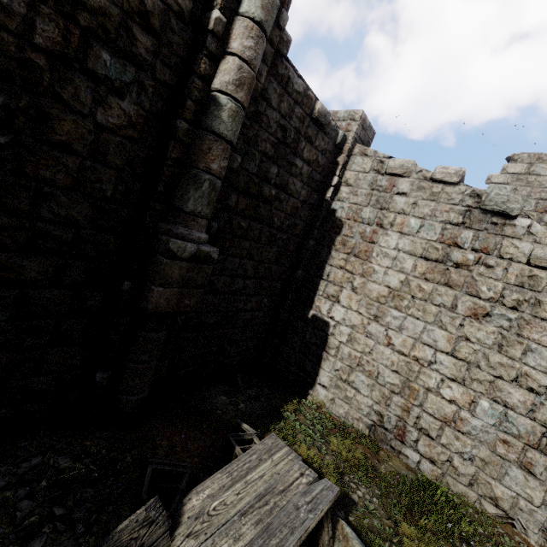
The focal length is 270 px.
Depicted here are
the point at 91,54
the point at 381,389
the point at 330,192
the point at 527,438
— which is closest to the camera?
the point at 91,54

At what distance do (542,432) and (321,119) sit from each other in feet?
26.8

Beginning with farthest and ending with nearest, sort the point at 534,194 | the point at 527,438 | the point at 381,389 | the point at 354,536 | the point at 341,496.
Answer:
1. the point at 534,194
2. the point at 381,389
3. the point at 527,438
4. the point at 341,496
5. the point at 354,536

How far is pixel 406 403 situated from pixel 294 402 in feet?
9.09

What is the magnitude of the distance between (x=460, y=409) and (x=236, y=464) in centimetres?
499

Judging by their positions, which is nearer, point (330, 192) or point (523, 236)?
point (523, 236)

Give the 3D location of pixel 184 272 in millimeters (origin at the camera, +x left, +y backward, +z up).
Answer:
(1485, -4547, 21)

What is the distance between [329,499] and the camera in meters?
3.34

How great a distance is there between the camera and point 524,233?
18.8ft

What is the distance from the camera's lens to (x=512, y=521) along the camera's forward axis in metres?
5.34

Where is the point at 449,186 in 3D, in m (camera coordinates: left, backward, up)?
(-4.26, -6.63, 2.10)

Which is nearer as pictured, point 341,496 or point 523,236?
point 341,496

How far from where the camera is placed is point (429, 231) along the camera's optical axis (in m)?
6.74

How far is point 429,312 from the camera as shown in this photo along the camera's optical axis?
6.50 metres

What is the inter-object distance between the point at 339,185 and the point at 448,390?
6.01 metres

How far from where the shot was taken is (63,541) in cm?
303

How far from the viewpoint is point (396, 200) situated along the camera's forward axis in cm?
730

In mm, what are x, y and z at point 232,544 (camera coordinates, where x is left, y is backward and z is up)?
(446, -3004, -2971)

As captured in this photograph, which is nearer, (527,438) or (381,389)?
(527,438)

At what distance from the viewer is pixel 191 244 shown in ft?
14.6

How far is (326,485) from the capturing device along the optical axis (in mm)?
3523

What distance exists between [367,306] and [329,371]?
2157 mm

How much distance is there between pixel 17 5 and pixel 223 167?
2753 millimetres
